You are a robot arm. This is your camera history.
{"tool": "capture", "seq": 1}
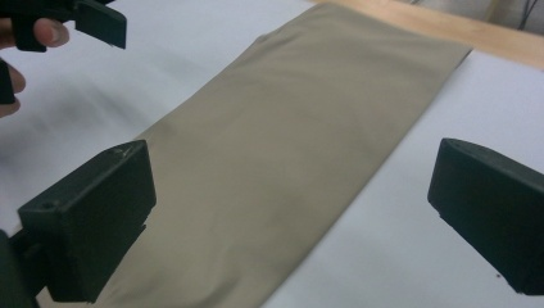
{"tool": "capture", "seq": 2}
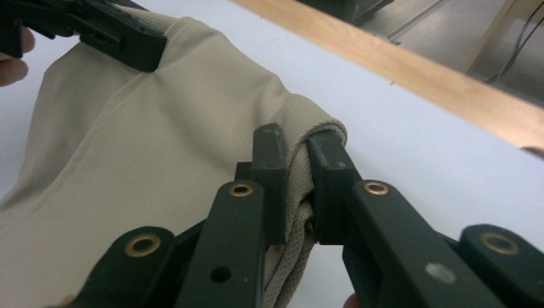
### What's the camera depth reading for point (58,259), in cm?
15.7 centimetres

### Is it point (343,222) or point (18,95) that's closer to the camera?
Point (343,222)

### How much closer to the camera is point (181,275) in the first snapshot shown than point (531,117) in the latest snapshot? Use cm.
12.1 centimetres

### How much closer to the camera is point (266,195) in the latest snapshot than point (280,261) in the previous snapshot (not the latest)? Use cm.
9.3 centimetres

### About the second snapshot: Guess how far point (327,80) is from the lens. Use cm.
30.0 centimetres

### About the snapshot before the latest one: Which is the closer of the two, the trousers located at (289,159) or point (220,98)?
The trousers located at (289,159)

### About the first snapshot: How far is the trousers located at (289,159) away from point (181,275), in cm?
10.9 centimetres

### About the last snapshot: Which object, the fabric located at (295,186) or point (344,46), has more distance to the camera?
Point (344,46)

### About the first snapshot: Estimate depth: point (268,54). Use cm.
30.9 centimetres

